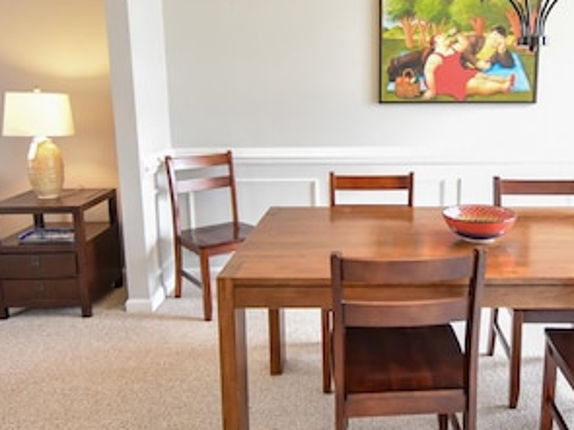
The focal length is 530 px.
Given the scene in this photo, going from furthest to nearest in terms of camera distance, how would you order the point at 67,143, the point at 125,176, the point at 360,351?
the point at 67,143
the point at 125,176
the point at 360,351

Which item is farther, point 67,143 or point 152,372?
point 67,143

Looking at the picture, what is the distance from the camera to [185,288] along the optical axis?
3.66 metres

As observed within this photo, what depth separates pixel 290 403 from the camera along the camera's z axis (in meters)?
2.34

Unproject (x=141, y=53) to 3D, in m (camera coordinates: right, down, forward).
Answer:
(-0.80, -0.93, 3.11)

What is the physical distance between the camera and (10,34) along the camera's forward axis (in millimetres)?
3590

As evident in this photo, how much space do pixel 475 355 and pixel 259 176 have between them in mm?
2325

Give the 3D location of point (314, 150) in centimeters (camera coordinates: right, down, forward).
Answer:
(20, -44, 350)

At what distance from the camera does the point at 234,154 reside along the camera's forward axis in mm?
3592

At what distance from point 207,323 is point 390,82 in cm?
186

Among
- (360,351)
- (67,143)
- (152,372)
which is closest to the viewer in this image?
(360,351)

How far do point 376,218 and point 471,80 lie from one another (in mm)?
1558

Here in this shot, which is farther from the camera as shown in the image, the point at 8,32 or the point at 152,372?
the point at 8,32

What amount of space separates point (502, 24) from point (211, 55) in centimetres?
189

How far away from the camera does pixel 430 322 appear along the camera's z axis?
1.45 meters

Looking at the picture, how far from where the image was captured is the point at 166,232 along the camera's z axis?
3.57 meters

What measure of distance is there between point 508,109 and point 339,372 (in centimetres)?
244

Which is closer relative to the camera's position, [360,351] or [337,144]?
[360,351]

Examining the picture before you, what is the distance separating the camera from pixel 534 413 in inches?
83.0

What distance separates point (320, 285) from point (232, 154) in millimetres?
2064

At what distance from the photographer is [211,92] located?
3527mm

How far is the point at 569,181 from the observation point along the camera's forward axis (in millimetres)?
2326

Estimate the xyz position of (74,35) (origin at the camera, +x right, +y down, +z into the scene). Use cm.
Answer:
(-131, -115, 352)
